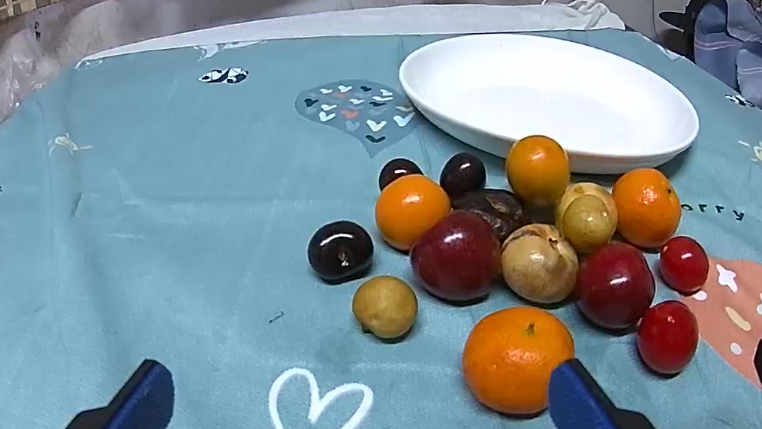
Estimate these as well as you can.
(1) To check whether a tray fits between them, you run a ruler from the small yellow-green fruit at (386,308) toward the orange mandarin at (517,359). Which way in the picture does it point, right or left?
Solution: right
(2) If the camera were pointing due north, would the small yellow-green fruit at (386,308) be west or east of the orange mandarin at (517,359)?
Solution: west
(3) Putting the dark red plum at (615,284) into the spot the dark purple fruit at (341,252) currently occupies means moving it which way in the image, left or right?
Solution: left
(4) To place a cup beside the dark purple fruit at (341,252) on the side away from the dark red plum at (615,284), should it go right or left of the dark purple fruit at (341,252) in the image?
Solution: left
